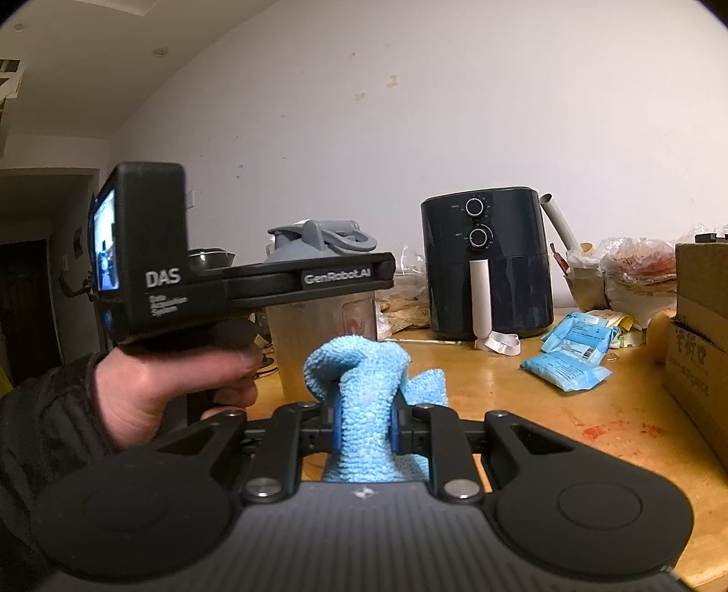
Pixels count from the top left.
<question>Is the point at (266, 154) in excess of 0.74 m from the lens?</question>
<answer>yes</answer>
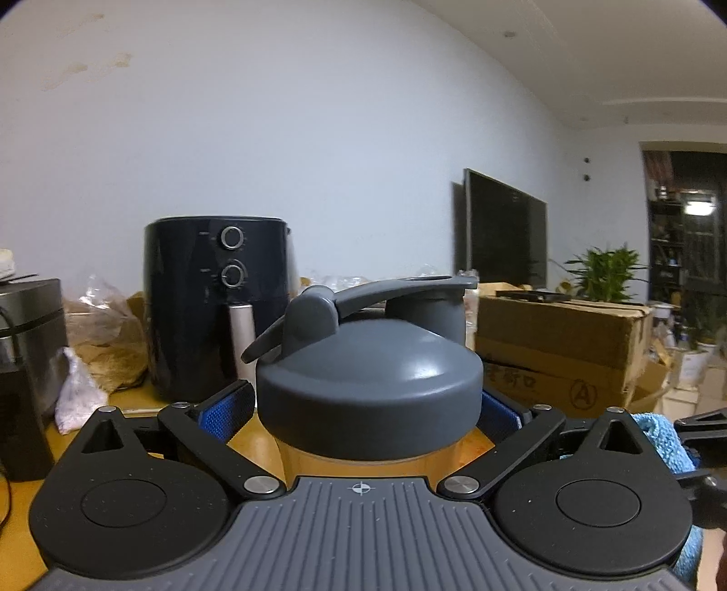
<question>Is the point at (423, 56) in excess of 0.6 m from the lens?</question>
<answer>yes</answer>
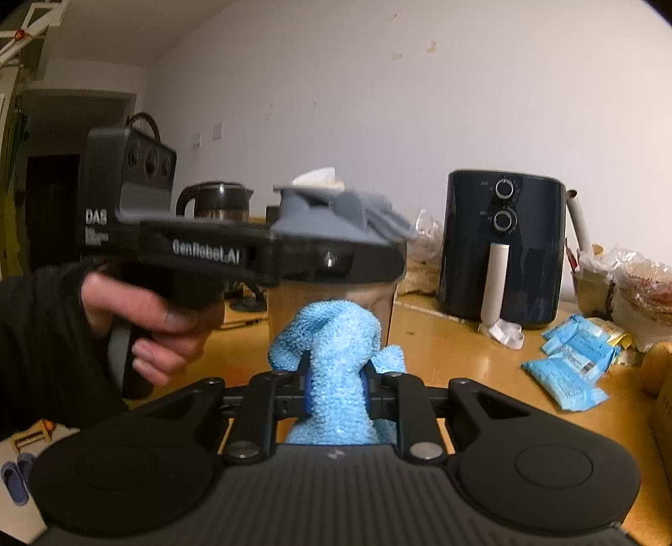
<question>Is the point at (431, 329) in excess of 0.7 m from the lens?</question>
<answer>no</answer>
